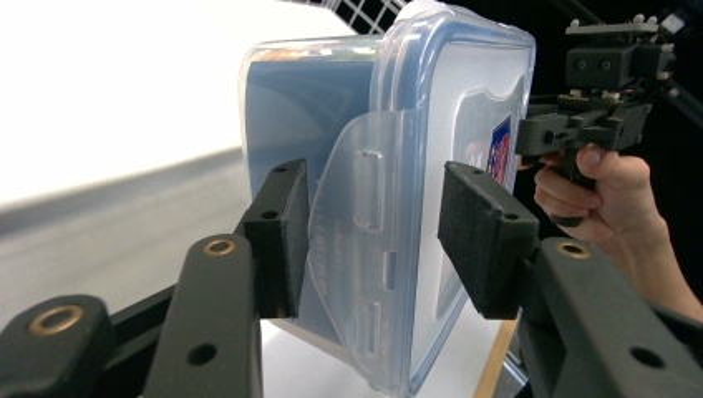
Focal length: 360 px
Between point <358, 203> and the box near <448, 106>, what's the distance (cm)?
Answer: 5
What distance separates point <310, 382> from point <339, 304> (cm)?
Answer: 21
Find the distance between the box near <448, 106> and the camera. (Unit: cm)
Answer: 14
